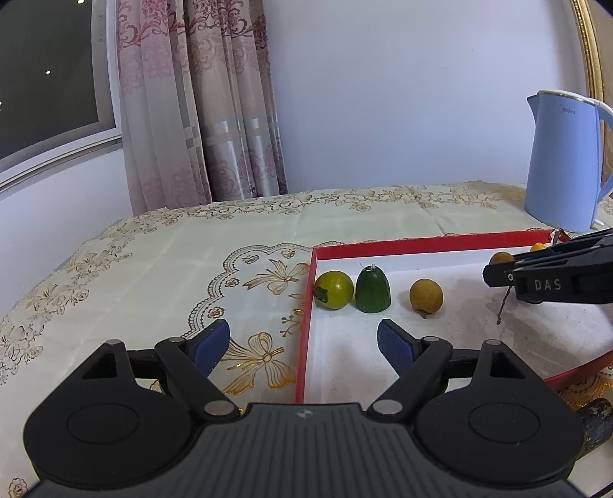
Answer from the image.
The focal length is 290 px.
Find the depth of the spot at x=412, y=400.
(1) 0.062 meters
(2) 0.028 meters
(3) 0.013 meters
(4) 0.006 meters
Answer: (1)
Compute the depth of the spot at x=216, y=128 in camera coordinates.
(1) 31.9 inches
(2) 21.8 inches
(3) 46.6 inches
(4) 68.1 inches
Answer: (1)
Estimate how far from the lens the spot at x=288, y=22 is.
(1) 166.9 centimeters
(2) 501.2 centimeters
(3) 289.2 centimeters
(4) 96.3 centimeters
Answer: (4)
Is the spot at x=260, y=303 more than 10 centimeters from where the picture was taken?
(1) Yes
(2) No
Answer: (1)
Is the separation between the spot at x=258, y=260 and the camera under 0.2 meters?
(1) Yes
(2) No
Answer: (2)
